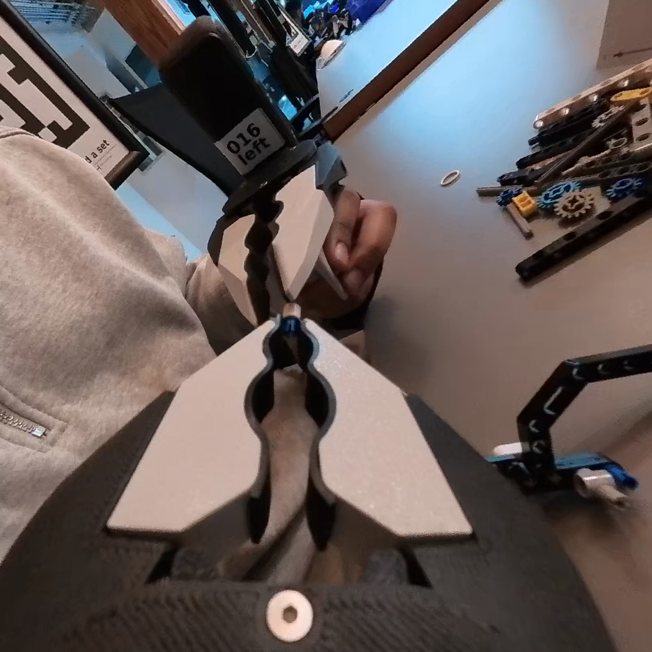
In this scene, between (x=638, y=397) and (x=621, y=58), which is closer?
(x=638, y=397)

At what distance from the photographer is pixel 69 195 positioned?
0.284 metres

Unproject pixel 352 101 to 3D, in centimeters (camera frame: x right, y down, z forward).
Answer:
(4.3, -41.5, 74.6)

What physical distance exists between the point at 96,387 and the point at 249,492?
0.686ft

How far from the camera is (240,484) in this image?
68 millimetres

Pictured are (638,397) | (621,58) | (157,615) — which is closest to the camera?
(157,615)

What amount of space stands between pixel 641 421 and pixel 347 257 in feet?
0.458

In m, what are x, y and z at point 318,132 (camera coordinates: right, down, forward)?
(-0.025, -0.450, 0.925)

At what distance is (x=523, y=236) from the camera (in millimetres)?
246

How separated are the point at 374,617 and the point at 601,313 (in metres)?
0.179

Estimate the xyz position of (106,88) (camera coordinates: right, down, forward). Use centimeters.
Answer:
(-252.8, -270.0, 431.2)

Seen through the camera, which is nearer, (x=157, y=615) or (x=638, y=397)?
(x=157, y=615)

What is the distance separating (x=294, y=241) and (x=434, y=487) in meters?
0.121

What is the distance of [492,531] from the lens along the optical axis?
65 millimetres

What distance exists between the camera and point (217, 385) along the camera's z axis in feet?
0.308

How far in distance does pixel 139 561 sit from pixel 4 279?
23.6 cm

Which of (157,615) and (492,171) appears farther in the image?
(492,171)

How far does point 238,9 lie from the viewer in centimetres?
456.6

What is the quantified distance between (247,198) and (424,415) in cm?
19.1

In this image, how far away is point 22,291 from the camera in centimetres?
21.5

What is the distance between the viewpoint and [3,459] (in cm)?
16.3

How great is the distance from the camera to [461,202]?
319mm

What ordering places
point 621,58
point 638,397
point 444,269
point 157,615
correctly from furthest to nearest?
point 621,58 > point 444,269 > point 638,397 > point 157,615
